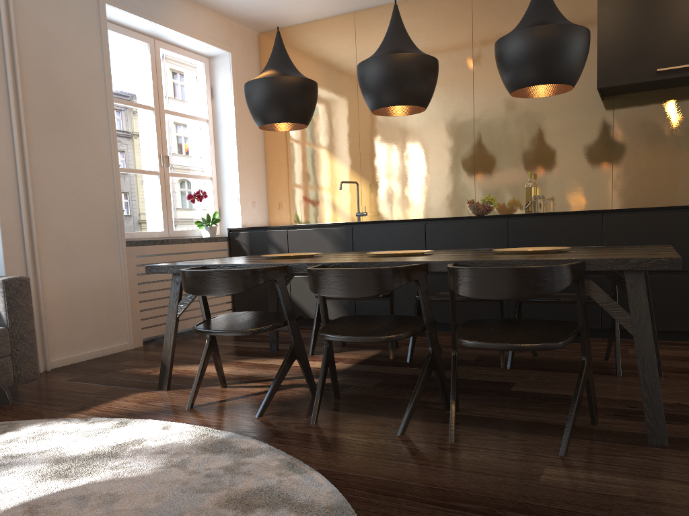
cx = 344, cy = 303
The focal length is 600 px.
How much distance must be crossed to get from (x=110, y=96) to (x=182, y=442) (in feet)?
9.77

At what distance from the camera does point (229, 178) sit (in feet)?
18.5

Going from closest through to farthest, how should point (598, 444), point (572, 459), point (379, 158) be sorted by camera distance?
point (572, 459) < point (598, 444) < point (379, 158)

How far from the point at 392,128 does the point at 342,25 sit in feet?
3.53

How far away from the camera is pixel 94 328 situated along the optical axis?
13.7 ft

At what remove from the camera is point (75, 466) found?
2142 mm

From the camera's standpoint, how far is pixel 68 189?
3.98 metres

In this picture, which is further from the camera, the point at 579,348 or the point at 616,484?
the point at 579,348

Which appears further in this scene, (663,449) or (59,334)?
(59,334)

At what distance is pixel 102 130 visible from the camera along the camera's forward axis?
166 inches

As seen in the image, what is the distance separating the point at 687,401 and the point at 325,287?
1.70m

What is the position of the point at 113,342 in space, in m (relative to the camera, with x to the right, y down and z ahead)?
(-1.69, 0.29, 4.34)

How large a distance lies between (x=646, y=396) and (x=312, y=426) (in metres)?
1.29

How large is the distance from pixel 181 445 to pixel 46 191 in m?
2.36

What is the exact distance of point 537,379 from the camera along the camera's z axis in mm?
3126

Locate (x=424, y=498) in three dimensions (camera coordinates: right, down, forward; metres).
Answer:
(0.24, 0.59, 1.80)

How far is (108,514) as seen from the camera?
175 cm

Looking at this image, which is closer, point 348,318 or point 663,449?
point 663,449

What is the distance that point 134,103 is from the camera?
4.80m

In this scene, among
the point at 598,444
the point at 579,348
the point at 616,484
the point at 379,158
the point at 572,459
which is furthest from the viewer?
the point at 379,158

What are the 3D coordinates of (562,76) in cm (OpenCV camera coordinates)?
(94, -97, 256)

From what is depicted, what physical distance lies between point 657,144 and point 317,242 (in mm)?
2718

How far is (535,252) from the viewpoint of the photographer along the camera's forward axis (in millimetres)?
2709
